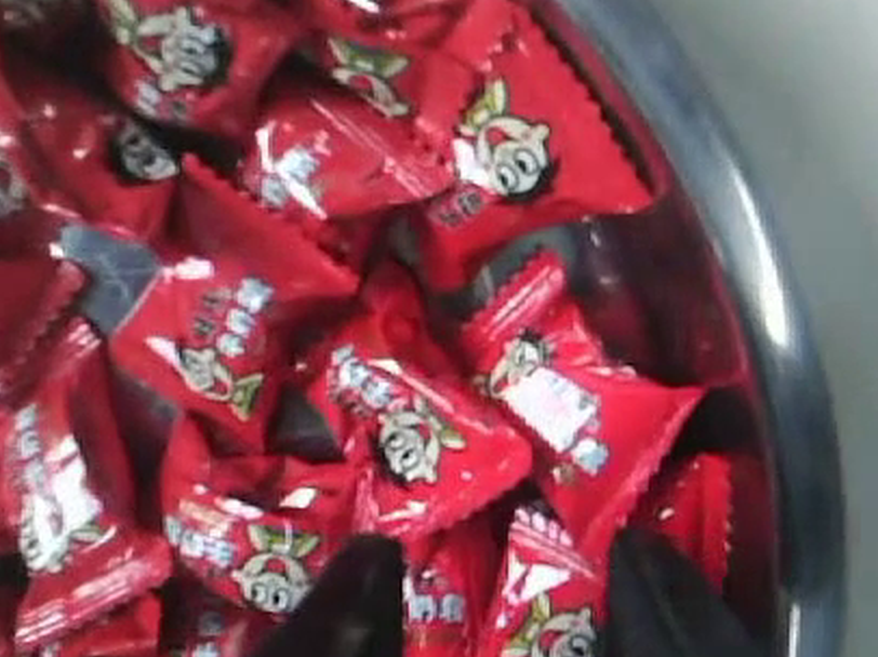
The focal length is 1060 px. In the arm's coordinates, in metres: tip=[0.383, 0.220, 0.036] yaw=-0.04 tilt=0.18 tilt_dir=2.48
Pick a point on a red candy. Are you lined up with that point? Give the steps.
Red candy: pixel (604, 422)
Going straight down, the gripper lands at: (536, 499)
Error right in the picture ≈ 0.009 m
Error up in the picture ≈ 0.011 m
Picture right, in the arm's axes = (cos(yaw), sin(yaw)) = (cos(-0.04), sin(-0.04)) = (0.999, -0.040)
Picture up, in the arm's axes = (-sin(yaw), cos(yaw)) = (0.040, 0.999)
Move = error right × picture right + error up × picture up = 0.009 × (0.999, -0.040) + 0.011 × (0.040, 0.999) = (0.009, 0.011) m
Target = tip + move = (0.383, 0.220) + (0.009, 0.011) = (0.392, 0.231) m
Distance to move = √(0.009² + 0.011²) = 0.014 m
Lined up (within 0.02 m)? 0.014 < 0.02, so yes
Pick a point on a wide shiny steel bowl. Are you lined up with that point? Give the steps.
Wide shiny steel bowl: pixel (684, 284)
Going straight down, the gripper lands at: (536, 499)
Error right in the picture ≈ 0.019 m
Error up in the picture ≈ 0.032 m
Picture right, in the arm's axes = (cos(yaw), sin(yaw)) = (cos(-0.04), sin(-0.04)) = (0.999, -0.040)
Picture up, in the arm's axes = (-sin(yaw), cos(yaw)) = (0.040, 0.999)
Move = error right × picture right + error up × picture up = 0.019 × (0.999, -0.040) + 0.032 × (0.040, 0.999) = (0.020, 0.031) m
Target = tip + move = (0.383, 0.220) + (0.020, 0.031) = (0.403, 0.251) m
Distance to move = √(0.020² + 0.031²) = 0.037 m
Lined up (within 0.02 m)? 0.037 ≥ 0.02, so no
